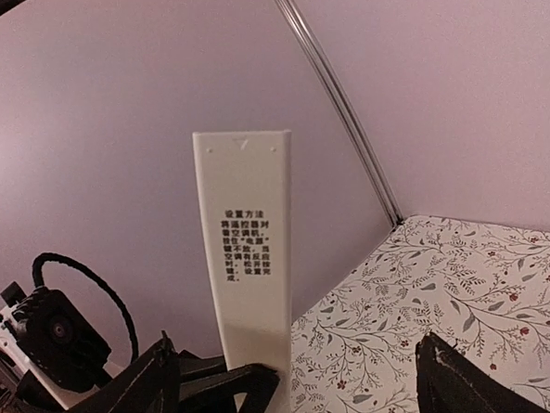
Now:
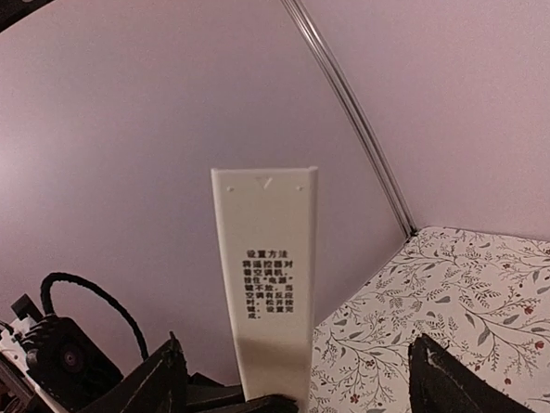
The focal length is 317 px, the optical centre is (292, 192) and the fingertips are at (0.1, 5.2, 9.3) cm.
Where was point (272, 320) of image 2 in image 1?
[250, 283]
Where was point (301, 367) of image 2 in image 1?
[281, 336]
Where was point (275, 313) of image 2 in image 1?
[252, 275]
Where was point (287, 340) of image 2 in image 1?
[265, 305]
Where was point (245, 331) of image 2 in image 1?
[225, 296]
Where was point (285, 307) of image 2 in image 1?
[262, 269]
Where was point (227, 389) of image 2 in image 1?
[211, 360]
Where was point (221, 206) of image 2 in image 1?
[201, 167]
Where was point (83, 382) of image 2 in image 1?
[71, 354]
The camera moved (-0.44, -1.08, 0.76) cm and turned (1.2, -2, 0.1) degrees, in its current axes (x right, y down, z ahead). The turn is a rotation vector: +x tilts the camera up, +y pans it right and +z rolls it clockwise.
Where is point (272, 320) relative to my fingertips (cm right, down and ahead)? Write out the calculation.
Match in image 1: (250, 283)
Lens distortion: too large to triangulate
Depth: about 10.0 cm
Right of the camera: about -0.7 cm
Down from the camera: about 4.3 cm
Offset = (right, down, depth) - fingertips = (-0.7, 4.3, 10.0) - (0.1, 5.2, 9.3) = (-0.8, -0.9, 0.7) cm
Is that point where the fingertips would close? maybe
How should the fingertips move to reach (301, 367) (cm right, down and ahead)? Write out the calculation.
Match in image 1: (281, 336)
Lens distortion: too large to triangulate
Depth: about 10.9 cm
Right of the camera: about 0.3 cm
Down from the camera: about 6.7 cm
Offset = (right, down, depth) - fingertips = (0.3, 6.7, 10.9) - (0.1, 5.2, 9.3) = (0.2, 1.5, 1.6) cm
Is that point where the fingertips would close? no
